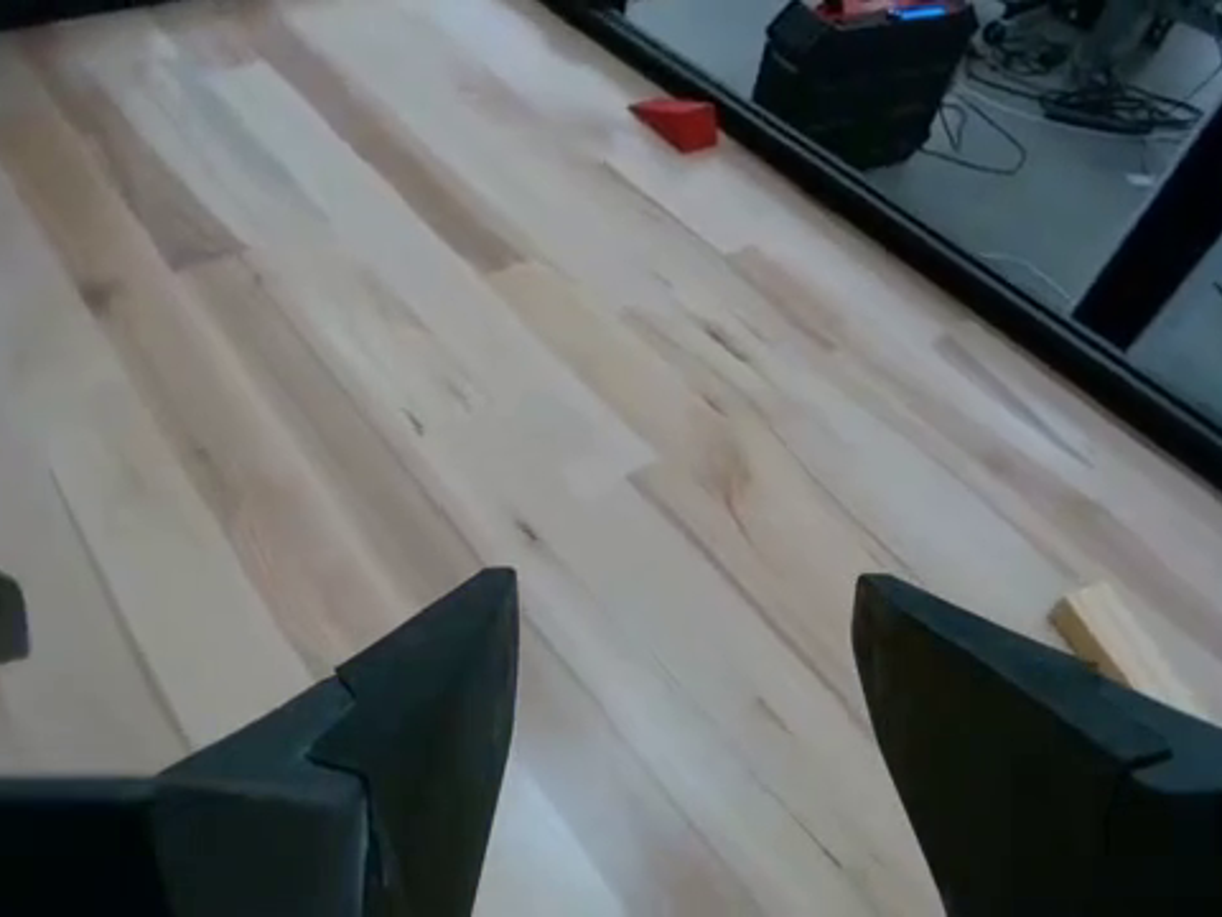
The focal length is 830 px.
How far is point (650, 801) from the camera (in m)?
0.288
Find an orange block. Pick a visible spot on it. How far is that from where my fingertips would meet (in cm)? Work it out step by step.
Where the fingertips would meet: at (700, 601), depth: about 10.9 cm
Orange block: at (681, 118), depth: about 54.7 cm
Forward = object depth - fingertip depth = 54.7 - 10.9 = 43.8 cm
Right of the fingertips: about 3.0 cm
Down from the fingertips: about -24.4 cm
Distance = sqrt(forward^2 + right^2 + down^2) = sqrt(43.8^2 + 3.0^2 + (-24.4)^2) = 50.2 cm
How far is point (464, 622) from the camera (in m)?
0.088
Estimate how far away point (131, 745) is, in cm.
27.9
